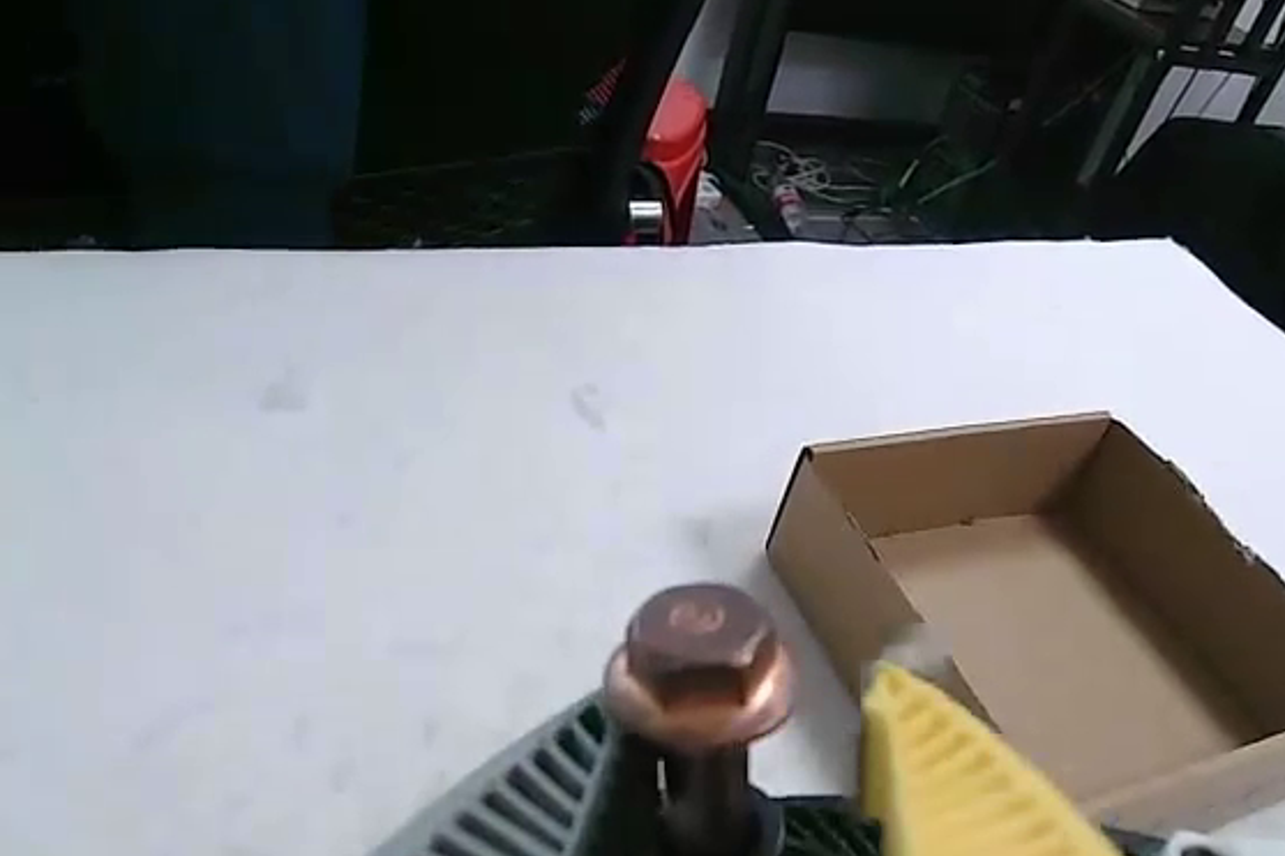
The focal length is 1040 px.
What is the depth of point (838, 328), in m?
0.562
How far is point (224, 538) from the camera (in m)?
0.356
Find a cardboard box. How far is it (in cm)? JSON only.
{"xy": [1143, 658], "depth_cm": 43.8}
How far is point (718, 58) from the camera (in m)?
2.487
